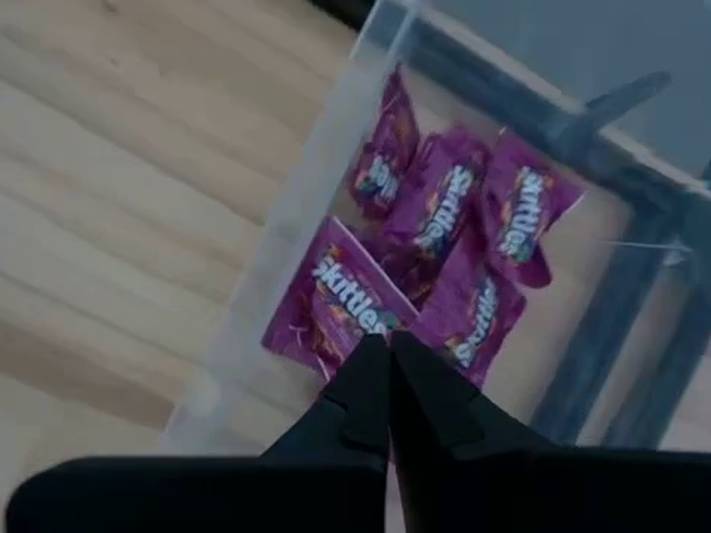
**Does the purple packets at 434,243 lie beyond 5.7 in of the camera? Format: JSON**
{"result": true}

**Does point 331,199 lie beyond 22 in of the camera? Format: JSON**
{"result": false}

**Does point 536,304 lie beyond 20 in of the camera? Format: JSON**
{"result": false}

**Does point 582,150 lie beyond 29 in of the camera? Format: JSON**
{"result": false}

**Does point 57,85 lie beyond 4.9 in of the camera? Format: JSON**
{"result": true}

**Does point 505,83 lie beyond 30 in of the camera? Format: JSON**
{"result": false}

